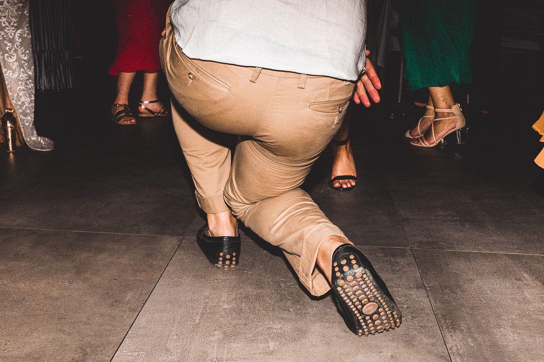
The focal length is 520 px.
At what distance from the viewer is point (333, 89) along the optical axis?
1.09 meters

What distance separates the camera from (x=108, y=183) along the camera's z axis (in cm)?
234

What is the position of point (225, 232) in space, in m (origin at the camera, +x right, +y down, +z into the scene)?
(-0.14, 0.16, 1.56)

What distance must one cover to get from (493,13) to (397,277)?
3.60 meters

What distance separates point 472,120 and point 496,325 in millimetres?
3018

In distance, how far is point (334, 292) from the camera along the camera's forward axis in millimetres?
1193

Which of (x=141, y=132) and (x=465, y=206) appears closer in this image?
(x=465, y=206)

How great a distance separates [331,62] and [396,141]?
2.34m

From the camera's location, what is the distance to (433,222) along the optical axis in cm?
198

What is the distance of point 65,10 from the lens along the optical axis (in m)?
3.80

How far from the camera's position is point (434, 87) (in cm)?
312

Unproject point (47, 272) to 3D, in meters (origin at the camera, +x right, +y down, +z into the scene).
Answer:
(-0.66, 0.27, 1.47)

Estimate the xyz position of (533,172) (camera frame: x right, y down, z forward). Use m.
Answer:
(1.29, -0.04, 2.66)

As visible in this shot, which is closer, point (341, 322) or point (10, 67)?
point (341, 322)

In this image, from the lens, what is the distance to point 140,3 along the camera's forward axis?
378cm

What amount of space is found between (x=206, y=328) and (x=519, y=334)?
29.4 inches

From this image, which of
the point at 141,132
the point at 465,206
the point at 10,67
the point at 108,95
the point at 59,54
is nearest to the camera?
the point at 465,206

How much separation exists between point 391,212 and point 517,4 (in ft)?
10.4

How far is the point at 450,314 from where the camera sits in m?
1.33

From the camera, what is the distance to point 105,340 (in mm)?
1159

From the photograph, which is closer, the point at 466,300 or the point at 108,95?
the point at 466,300

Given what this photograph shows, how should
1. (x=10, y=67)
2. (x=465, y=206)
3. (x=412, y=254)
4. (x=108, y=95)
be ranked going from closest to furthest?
(x=412, y=254), (x=465, y=206), (x=10, y=67), (x=108, y=95)

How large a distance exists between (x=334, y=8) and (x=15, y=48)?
2.19 m
